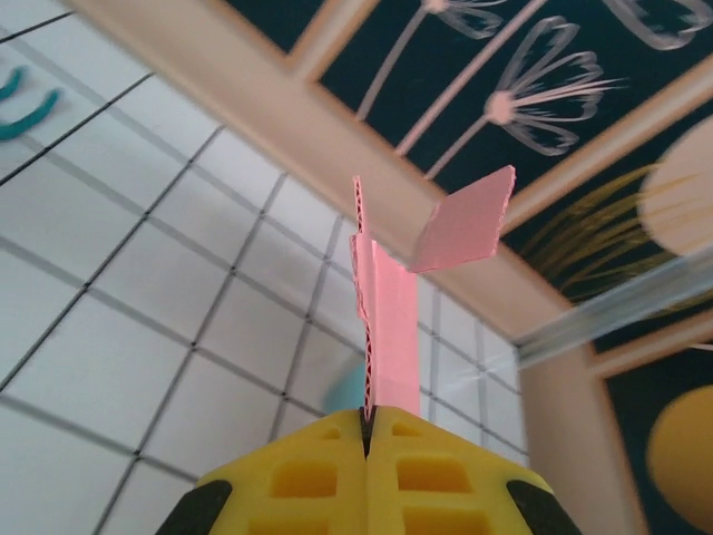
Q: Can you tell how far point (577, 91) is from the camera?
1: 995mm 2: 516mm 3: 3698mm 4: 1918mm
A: 2: 516mm
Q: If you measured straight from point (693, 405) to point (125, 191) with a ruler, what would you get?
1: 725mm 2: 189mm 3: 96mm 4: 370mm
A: 1: 725mm
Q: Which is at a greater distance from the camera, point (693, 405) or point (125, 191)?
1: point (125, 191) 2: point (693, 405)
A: 2: point (693, 405)
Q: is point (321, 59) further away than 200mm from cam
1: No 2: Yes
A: 2: Yes
